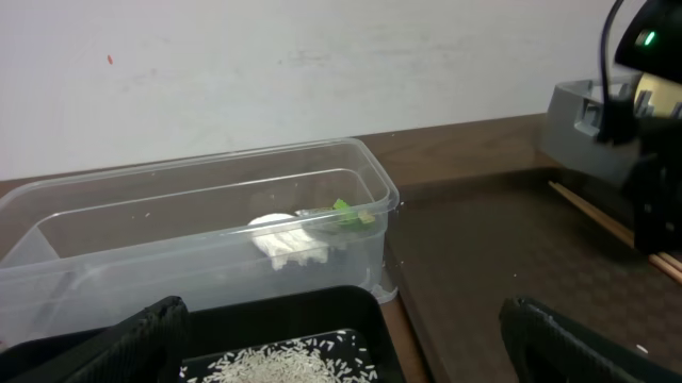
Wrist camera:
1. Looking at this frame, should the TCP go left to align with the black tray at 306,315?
Yes
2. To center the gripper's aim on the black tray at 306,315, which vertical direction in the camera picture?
down
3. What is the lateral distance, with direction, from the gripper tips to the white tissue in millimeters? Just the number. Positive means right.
-39
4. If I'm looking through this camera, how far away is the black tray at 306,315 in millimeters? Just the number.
268
